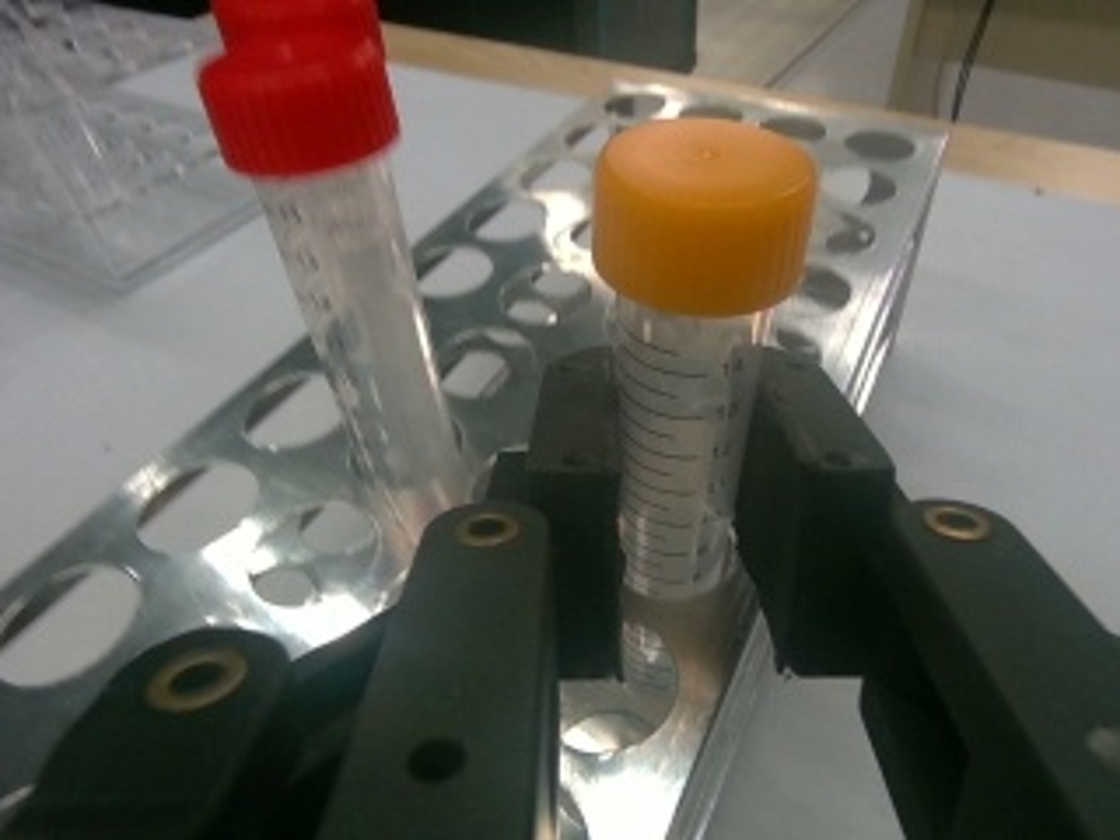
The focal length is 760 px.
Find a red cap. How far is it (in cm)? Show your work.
Location: (295, 92)
Edge pixels: (210, 120), (385, 85)
Apparent span = sqrt((385 - 210)^2 + (120 - 85)^2) = 178 px
Physical span: about 2.0 cm
Distance from the camera = focal length * physical span / apparent span = 760 * 2.0 / 178 = 8.5 cm
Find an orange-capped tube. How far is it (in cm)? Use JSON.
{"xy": [701, 183], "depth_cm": 6.2}
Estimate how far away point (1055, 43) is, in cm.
121.2
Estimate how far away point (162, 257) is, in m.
0.30
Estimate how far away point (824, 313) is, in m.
0.15
